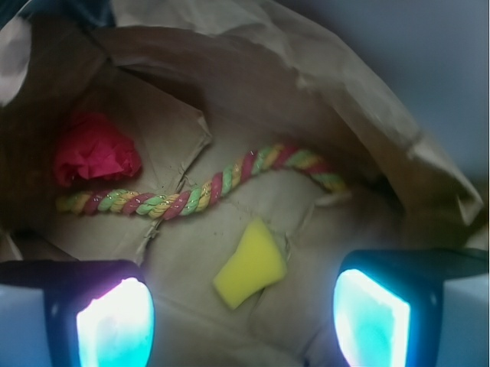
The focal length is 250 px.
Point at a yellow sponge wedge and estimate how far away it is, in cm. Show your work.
Position in the image: (251, 263)
Endpoints: (213, 284), (276, 244)
Size in pixels = sqrt((276 - 213)**2 + (284 - 244)**2) = 75 px
Physical size ~ 5.6 cm
Depth = focal length * physical size / size in pixels = 250 * 5.6 / 75 = 18.7 cm
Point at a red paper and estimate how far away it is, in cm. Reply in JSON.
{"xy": [96, 149], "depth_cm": 16.6}
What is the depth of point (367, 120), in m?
0.116
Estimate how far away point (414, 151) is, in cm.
10.9
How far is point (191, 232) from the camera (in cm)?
21.3
